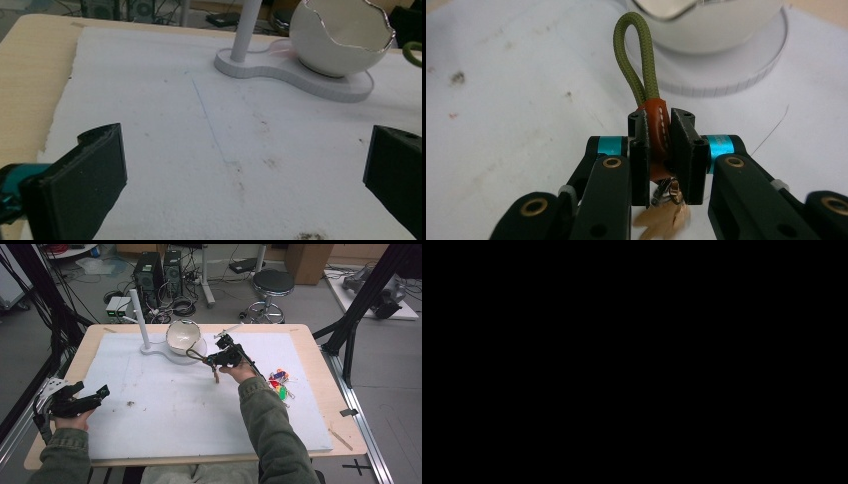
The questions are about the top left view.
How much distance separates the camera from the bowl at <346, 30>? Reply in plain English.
Somewhere near 384mm.
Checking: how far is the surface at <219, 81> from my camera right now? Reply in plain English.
That's 312mm.
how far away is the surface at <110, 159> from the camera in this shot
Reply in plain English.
I'd estimate 78mm.
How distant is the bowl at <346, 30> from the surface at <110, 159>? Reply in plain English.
They're about 419mm apart.
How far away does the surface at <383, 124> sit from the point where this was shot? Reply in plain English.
Close to 308mm.
